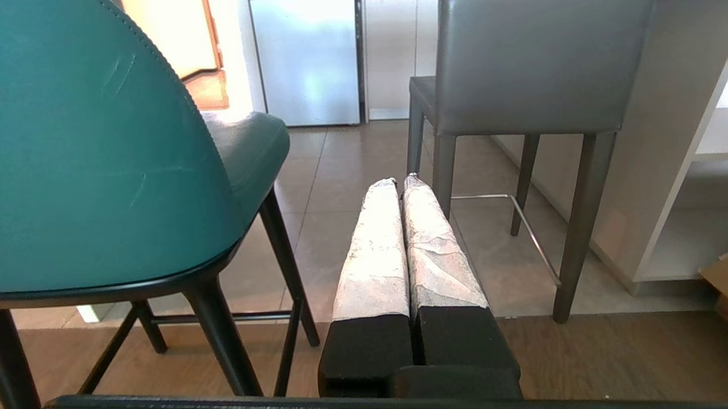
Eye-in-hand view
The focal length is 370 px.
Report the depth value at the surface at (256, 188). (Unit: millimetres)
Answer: 463
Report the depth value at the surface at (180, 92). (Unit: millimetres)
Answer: 291
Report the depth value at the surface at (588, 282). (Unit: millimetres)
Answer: 1147
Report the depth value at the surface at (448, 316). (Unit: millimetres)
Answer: 77
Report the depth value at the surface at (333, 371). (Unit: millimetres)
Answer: 67
